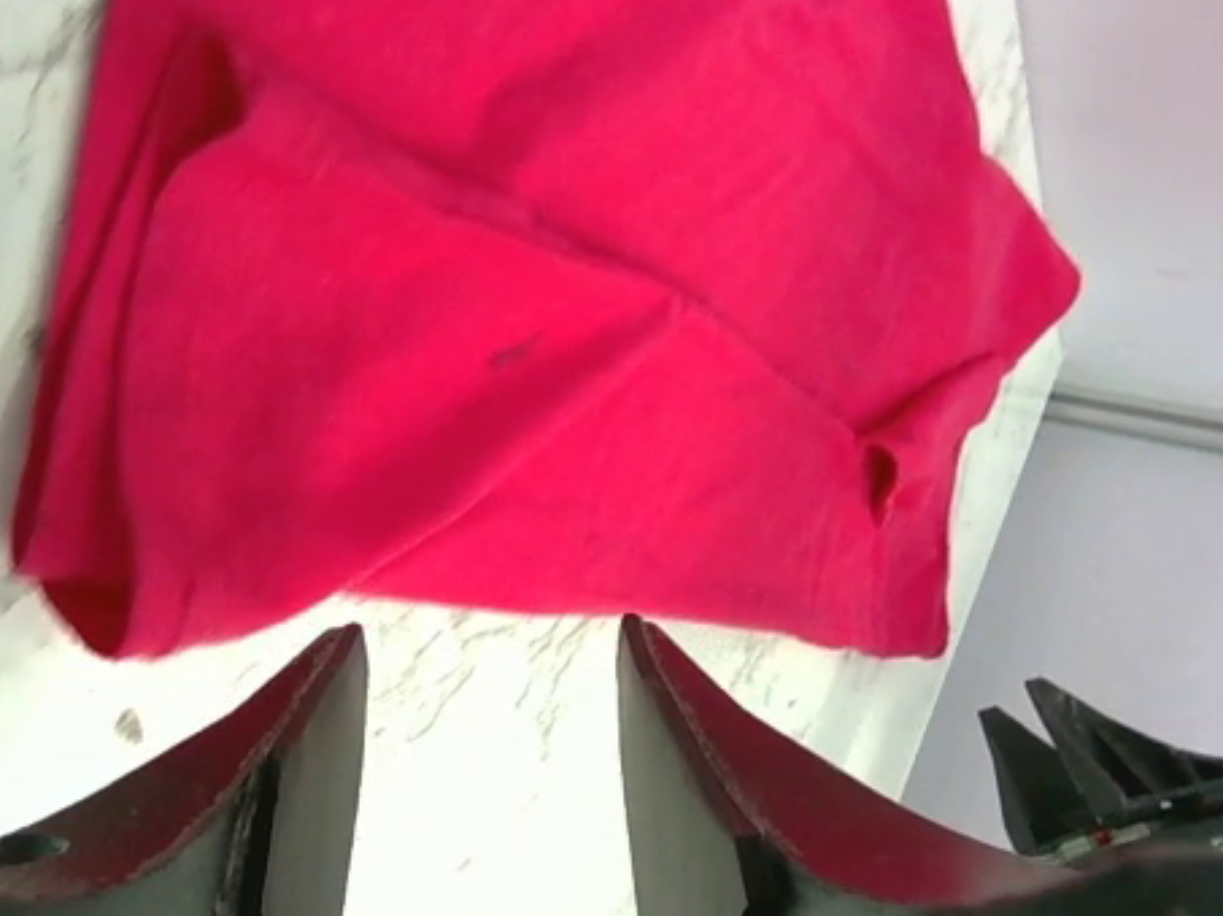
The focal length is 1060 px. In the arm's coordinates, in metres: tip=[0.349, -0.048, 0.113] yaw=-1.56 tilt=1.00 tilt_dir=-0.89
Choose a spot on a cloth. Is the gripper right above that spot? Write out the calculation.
Cloth: pixel (552, 247)
Where the gripper would land: (114, 519)
Offset right in the picture ≈ 0.142 m
Offset up in the picture ≈ 0.042 m
Picture right, in the arm's axes = (cos(yaw), sin(yaw)) = (cos(-1.56), sin(-1.56)) = (0.011, -1.000)
Picture up, in the arm's axes = (-sin(yaw), cos(yaw)) = (1.000, 0.011)
Move = offset right × picture right + offset up × picture up = 0.142 × (0.011, -1.000) + 0.042 × (1.000, 0.011) = (0.044, -0.142) m
Goal = tip + move = (0.349, -0.048) + (0.044, -0.142) = (0.393, -0.190) m
Length of the move = √(0.044² + (-0.142)²) = 0.149 m
Lined up (within 0.02 m)? 0.149 ≥ 0.02, so no
